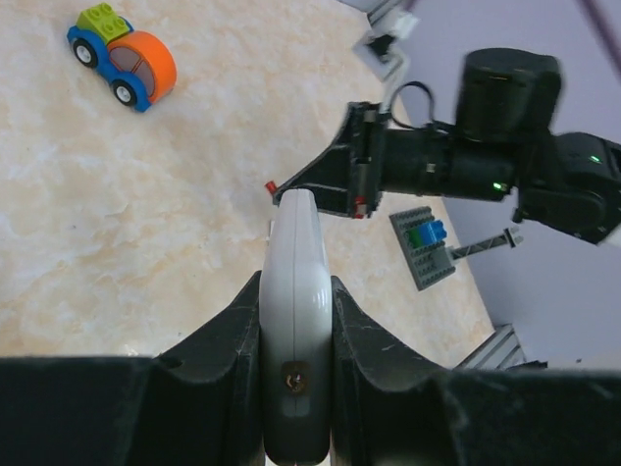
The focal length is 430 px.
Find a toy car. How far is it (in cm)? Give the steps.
Location: (123, 53)
Edges: (101, 75), (144, 32)
Size in pixels = √((144 − 101)² + (75 − 32)²) = 61 px
Real size ≈ 5.8 cm
Depth = focal length × real size ÷ size in pixels = 430 × 5.8 ÷ 61 = 40.9 cm
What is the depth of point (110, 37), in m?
0.39
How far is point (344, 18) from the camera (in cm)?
82.6
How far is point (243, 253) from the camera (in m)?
0.46
